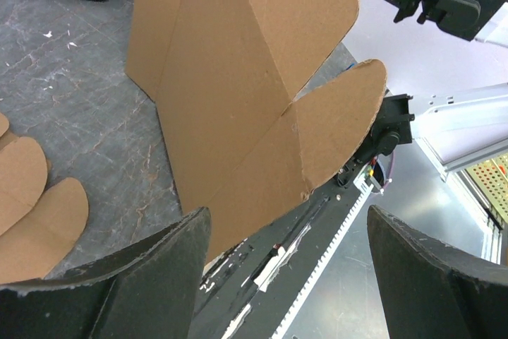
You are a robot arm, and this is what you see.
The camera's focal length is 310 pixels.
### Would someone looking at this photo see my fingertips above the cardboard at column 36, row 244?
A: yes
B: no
A

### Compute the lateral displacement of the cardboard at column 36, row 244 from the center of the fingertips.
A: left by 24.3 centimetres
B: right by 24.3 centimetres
A

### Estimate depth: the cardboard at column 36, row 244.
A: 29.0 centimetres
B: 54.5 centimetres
A

